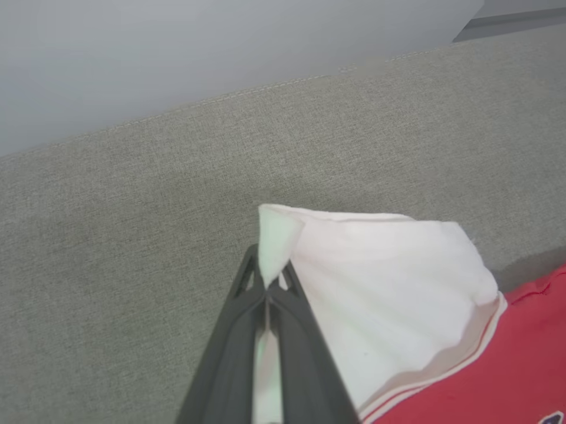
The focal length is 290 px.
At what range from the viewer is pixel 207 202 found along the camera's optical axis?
20.0cm

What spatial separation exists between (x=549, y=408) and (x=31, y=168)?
0.404 m

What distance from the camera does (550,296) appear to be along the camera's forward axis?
0.210 meters

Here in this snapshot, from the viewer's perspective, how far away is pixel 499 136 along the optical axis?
0.256 metres

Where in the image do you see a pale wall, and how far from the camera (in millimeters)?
[131, 58], 358 millimeters

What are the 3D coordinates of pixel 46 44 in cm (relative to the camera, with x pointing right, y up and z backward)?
(-25.7, 18.4, -29.9)

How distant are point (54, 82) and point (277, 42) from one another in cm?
29.9

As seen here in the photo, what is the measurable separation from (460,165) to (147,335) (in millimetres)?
264

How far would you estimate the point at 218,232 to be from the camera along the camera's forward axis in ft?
0.637

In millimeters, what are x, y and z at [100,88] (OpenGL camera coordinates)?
(-243, 166, -376)

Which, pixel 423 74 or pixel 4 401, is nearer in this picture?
pixel 4 401

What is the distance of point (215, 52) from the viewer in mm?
398

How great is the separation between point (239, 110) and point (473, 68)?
0.230 m

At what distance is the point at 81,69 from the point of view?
345mm

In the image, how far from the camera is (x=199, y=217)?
0.196 meters

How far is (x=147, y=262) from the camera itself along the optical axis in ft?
0.599

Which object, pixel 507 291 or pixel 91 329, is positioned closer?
pixel 91 329
